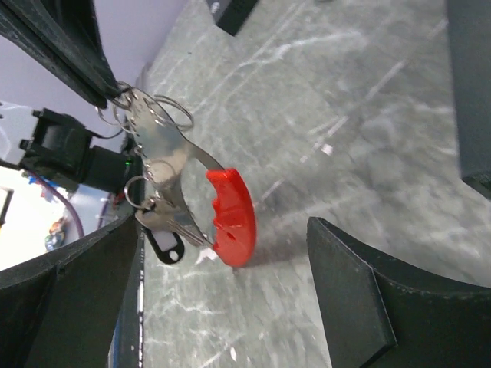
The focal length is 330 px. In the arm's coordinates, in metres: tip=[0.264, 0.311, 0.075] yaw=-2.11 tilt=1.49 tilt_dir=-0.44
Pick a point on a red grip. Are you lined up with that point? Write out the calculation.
Red grip: at (235, 220)
Spot straight below the gripper: (318, 255)
Gap right in the image ≈ -0.010 m
Gap up in the image ≈ 0.010 m
Image right, in the arm's axes = (cos(yaw), sin(yaw)) = (cos(-2.11), sin(-2.11)) = (-0.513, -0.858)
Image up, in the arm's axes = (-sin(yaw), cos(yaw)) = (0.858, -0.513)
Move = gap right × image right + gap up × image up = -0.010 × (-0.513, -0.858) + 0.010 × (0.858, -0.513) = (0.014, 0.003) m
Target = tip + move = (0.264, 0.311) + (0.014, 0.003) = (0.278, 0.314) m
Distance to move = √(0.014² + 0.003²) = 0.014 m
Lined up (within 0.02 m)? 0.014 < 0.02, so yes
